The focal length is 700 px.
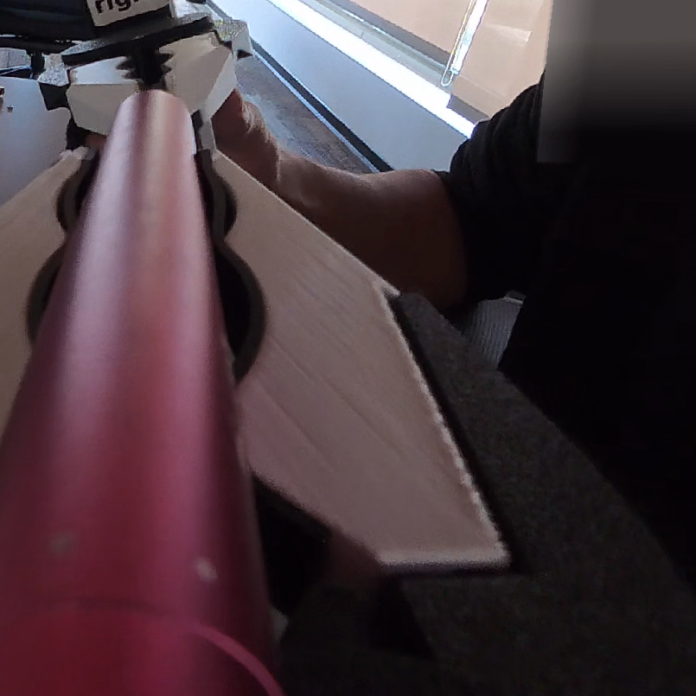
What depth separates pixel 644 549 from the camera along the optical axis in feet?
0.26

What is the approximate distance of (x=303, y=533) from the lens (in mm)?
73

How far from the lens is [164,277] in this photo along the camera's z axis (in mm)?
82

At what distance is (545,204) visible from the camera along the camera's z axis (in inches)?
17.96

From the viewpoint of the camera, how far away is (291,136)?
296.3 cm

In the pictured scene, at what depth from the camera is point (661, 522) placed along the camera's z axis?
0.35 metres

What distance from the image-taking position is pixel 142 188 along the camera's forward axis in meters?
0.10

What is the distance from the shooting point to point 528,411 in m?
0.09
